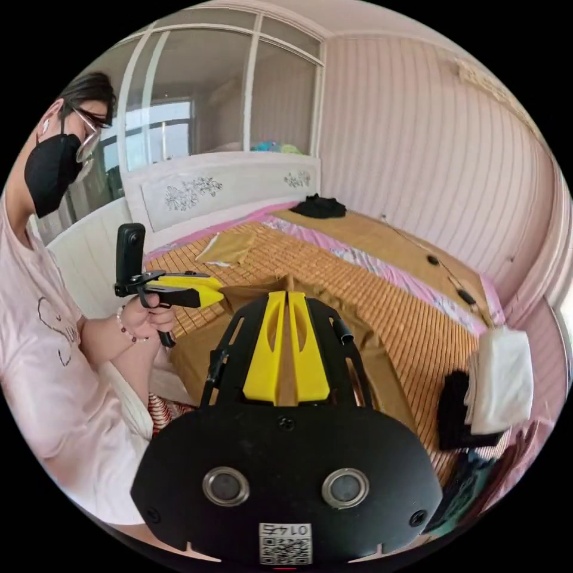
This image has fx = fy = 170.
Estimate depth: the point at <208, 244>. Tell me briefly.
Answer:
Depth: 87.8 cm.
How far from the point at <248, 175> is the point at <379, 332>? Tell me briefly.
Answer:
Just about 135.4 cm.
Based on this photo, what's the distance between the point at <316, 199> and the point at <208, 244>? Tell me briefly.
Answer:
~113.5 cm
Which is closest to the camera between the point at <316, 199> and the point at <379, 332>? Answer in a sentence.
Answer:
That would be the point at <379, 332>.
